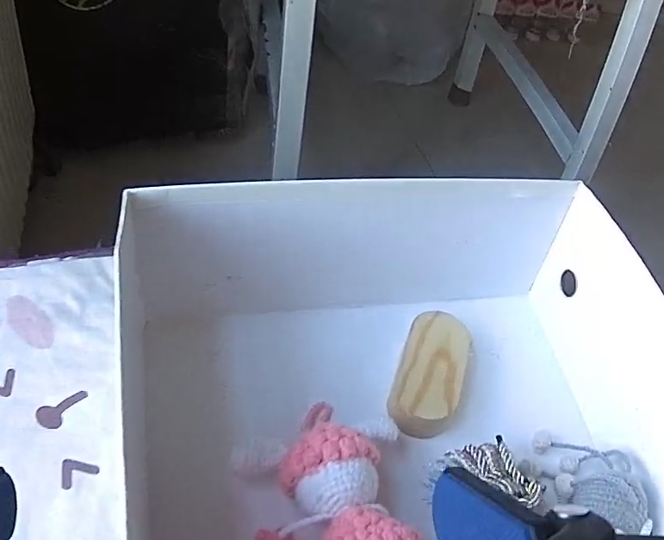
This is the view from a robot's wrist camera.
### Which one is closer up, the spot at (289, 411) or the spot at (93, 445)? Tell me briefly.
The spot at (93, 445) is nearer.

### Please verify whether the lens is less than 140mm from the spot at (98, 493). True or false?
false

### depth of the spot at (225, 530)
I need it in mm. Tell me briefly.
The spot at (225, 530) sits about 334mm away.

